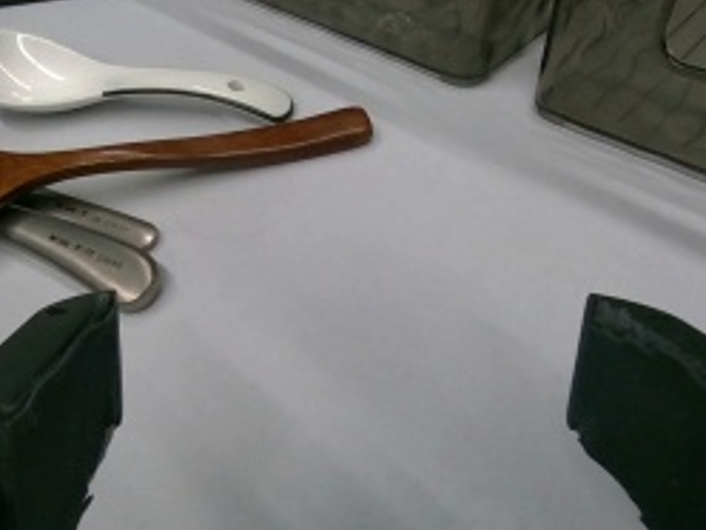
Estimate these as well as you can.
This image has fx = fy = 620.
Quick one: depth of pixel (52, 72), in centimetres? Format: JSON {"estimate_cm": 23.2}
Compute the depth of pixel (149, 149) in camera coordinates. I need it in centimetres. Format: JSON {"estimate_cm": 19.3}
Compute the norm of the vector from pixel (149, 149) to pixel (263, 104). I need it in centimetres. Format: JSON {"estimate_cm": 4.5}
which of pixel (152, 18) and pixel (78, 58) does the camera see from farther away
Format: JSON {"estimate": "pixel (152, 18)"}
Tell me how far it is between pixel (78, 58) and pixel (690, 212). I need it in centimetres. Format: JSON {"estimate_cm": 21.8}
Between pixel (690, 212) and pixel (214, 86), how much farther out is the latter, in centimetres? Format: JSON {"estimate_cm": 3.0}
